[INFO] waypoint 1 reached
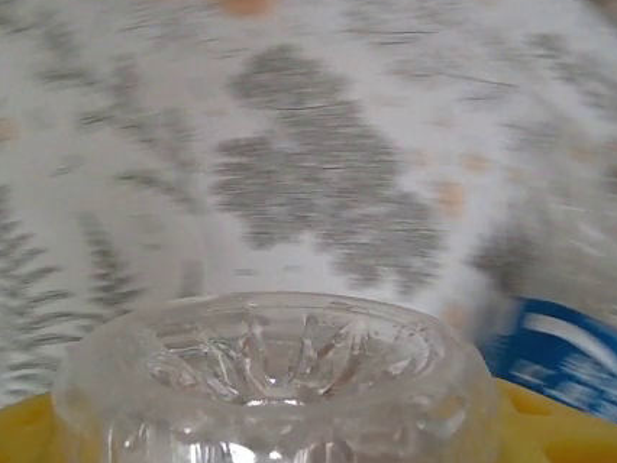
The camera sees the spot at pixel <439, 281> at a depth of 27.6 centimetres.
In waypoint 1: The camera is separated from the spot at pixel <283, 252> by 23.3 centimetres.
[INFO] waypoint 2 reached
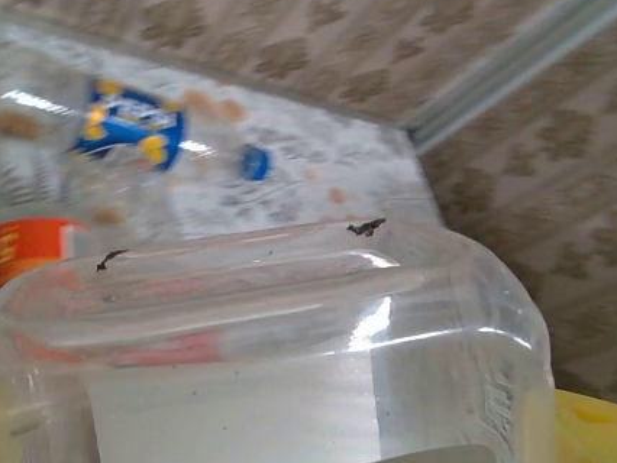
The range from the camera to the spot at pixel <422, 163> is 84.9 centimetres.
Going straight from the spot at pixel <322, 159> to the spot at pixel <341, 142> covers 5.4 centimetres.
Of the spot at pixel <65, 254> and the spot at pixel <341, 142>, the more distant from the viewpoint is the spot at pixel <341, 142>.
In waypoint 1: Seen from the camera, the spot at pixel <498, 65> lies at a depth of 31.6 centimetres.
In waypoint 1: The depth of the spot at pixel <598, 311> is 25.1 centimetres.
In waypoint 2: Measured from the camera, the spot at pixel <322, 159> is 62.4 centimetres away.
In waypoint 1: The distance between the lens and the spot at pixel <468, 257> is 28.7 centimetres.
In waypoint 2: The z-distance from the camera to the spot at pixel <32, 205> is 36.9 centimetres.
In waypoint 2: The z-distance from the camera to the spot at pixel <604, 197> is 67.1 centimetres.
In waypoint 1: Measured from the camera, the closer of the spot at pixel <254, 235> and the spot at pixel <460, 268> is the spot at pixel <254, 235>.
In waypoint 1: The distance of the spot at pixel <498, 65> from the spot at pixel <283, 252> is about 17.4 centimetres.
